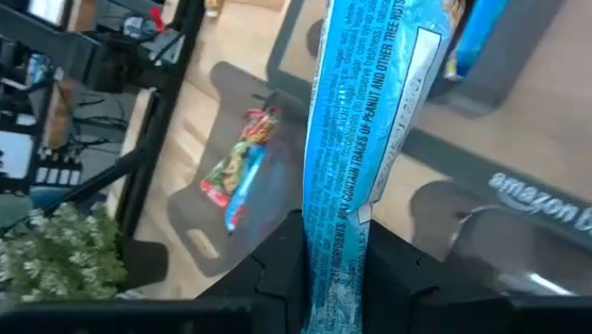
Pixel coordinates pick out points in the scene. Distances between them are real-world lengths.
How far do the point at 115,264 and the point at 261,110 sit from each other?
0.908 feet

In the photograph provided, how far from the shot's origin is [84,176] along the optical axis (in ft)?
5.388

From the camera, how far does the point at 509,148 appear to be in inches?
9.32

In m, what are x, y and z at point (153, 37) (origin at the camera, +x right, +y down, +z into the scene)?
(-0.241, -0.219, 0.590)

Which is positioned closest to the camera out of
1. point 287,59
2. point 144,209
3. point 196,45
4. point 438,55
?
point 438,55

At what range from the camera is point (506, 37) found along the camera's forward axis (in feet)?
0.767

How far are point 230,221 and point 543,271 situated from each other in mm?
298

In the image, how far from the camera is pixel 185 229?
1.316 feet

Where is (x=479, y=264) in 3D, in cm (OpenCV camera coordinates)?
(12.9, 6.8, 24.1)

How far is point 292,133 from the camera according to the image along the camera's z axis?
12.75 inches

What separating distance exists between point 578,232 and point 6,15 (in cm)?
69.0

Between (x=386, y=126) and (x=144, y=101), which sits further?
(x=144, y=101)

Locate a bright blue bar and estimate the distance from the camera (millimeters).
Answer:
[364, 106], 75 millimeters

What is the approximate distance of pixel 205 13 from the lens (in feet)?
1.890

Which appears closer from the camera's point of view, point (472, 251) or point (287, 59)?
point (472, 251)

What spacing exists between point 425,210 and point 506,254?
0.063 meters

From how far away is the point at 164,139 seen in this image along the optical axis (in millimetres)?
628

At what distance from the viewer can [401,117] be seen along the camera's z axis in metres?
0.075
